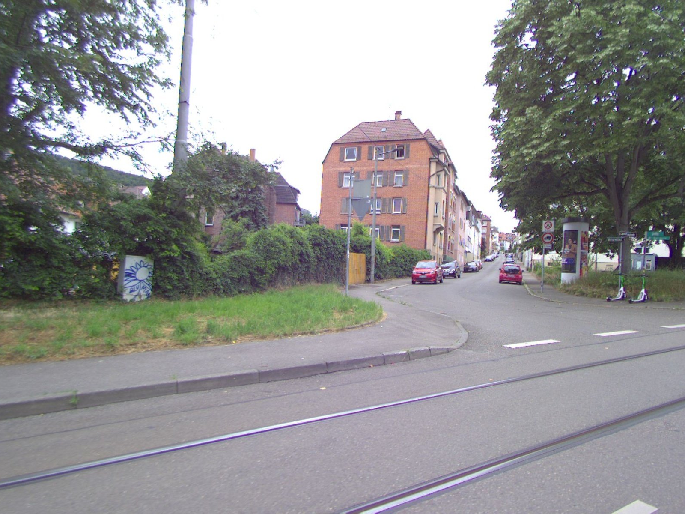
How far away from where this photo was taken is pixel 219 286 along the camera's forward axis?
13429 mm

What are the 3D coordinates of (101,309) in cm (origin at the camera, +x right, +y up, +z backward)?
(-520, -109, -898)

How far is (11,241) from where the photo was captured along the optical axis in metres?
9.13

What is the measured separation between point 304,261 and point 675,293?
17.4 meters

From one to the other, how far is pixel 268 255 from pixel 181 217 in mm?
3678

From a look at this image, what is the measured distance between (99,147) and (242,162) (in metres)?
4.79

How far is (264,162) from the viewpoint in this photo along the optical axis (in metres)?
12.5

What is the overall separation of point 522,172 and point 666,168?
26.5 ft

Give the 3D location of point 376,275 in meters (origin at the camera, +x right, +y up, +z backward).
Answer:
(2.33, -1.20, -28.68)

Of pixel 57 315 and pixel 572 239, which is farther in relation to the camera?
pixel 572 239

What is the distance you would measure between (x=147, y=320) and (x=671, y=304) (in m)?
18.6

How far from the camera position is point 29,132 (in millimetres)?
7703

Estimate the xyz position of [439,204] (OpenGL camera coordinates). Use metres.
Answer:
(10.85, 5.62, -47.40)

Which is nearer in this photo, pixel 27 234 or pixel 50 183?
pixel 27 234

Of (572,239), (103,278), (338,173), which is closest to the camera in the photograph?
(103,278)

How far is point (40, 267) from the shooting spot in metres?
9.84

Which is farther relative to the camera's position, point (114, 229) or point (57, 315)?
point (114, 229)

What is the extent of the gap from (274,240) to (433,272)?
14969mm

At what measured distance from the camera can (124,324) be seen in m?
7.59

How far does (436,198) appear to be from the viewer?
154 feet

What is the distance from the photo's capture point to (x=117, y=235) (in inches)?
422

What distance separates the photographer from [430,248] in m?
47.2

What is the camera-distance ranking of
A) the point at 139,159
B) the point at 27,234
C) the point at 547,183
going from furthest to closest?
the point at 547,183 > the point at 139,159 > the point at 27,234
